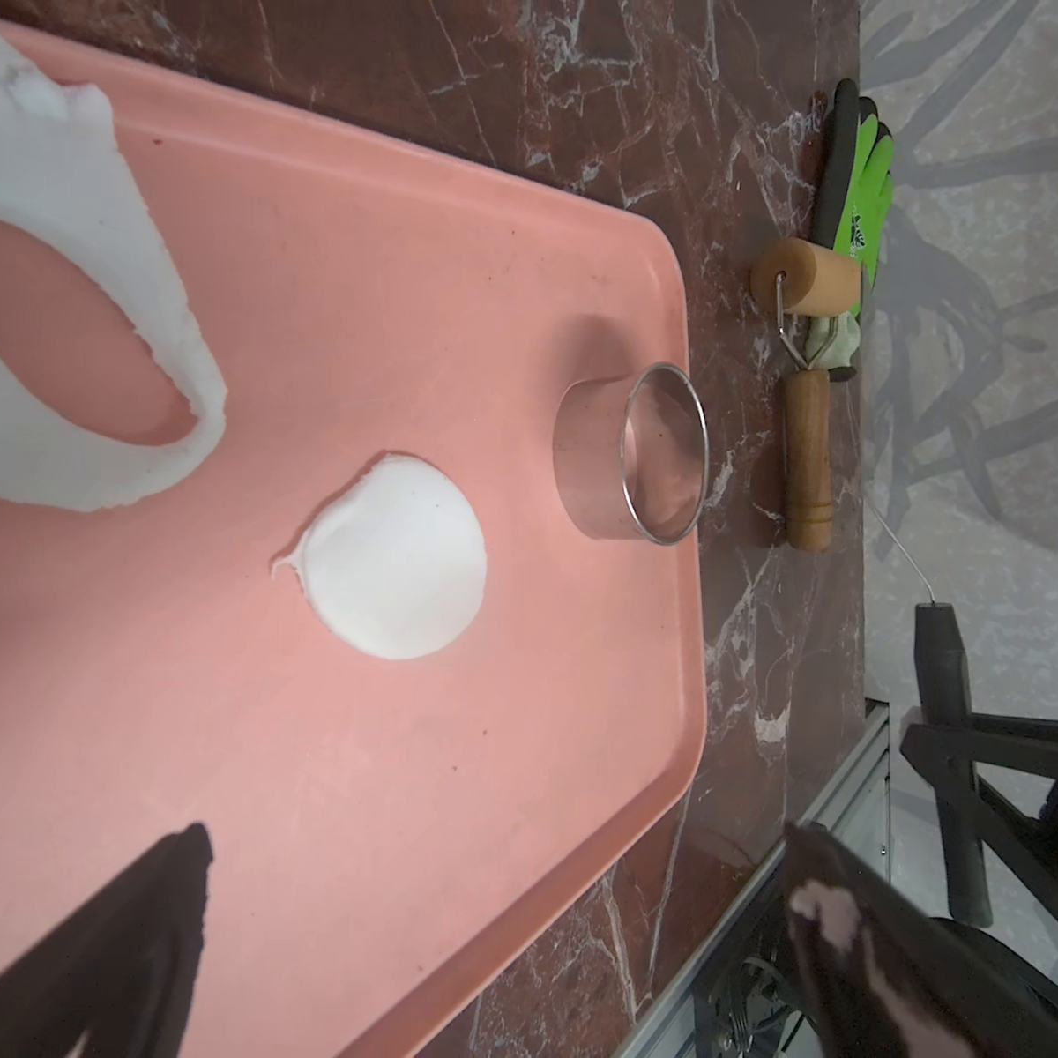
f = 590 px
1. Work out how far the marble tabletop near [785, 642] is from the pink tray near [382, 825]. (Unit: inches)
Approximately 13.6 in.
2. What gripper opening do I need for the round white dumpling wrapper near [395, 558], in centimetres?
Approximately 6.3 cm.
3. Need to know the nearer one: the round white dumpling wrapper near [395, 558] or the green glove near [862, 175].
The round white dumpling wrapper.
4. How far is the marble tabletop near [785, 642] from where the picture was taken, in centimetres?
Approximately 43.3 cm.
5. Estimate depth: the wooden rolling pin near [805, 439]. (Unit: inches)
Approximately 15.8 in.
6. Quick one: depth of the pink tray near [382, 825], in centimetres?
Approximately 19.5 cm.
